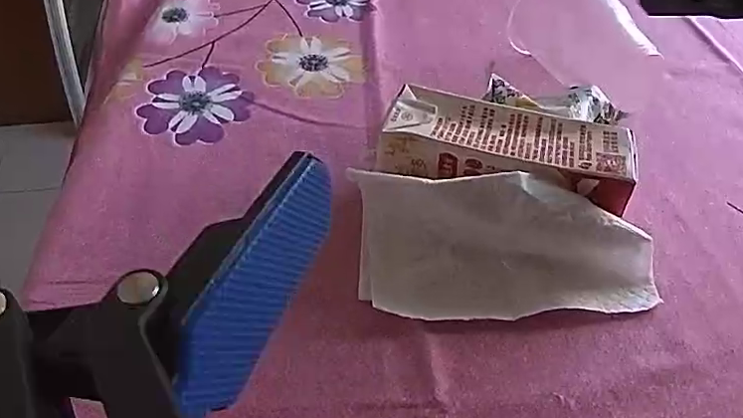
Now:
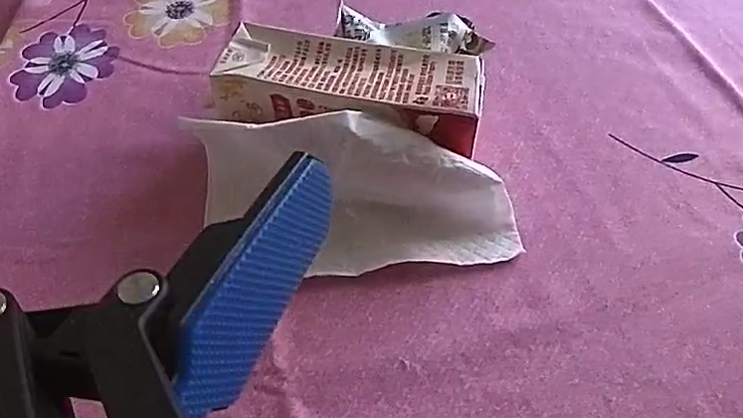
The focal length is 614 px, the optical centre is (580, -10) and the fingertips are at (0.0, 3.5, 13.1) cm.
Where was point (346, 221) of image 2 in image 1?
[501, 271]
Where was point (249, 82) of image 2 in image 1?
[420, 140]
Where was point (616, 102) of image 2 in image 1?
[730, 173]
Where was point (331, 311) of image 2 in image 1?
[488, 351]
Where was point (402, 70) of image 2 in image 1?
[562, 137]
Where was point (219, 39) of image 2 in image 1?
[358, 95]
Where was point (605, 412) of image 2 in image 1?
out of view
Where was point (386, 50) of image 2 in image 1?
[546, 118]
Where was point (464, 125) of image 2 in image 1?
[621, 189]
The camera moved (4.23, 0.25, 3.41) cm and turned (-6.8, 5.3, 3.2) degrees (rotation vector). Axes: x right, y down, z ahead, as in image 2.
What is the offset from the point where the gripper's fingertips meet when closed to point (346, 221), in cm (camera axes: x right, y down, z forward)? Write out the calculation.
Same point in image 1: (501, 271)
Lens distortion: too large to triangulate
Estimated depth: about 22.1 cm
Right of the camera: about -9.4 cm
Down from the camera: about 9.3 cm
Offset = (right, down, depth) - fingertips = (-9.4, 9.3, 22.1) - (0.0, 3.5, 13.1) = (-9.4, 5.8, 9.0) cm
Would the fingertips close on that exact spot? no
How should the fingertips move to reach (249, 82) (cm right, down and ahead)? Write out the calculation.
Same point in image 1: (420, 140)
Lens distortion: too large to triangulate
Estimated depth: about 21.4 cm
Right of the camera: about -13.0 cm
Down from the camera: about 3.6 cm
Offset = (right, down, depth) - fingertips = (-13.0, 3.6, 21.4) - (0.0, 3.5, 13.1) = (-13.0, 0.1, 8.3) cm
Would the fingertips close on that exact spot? no
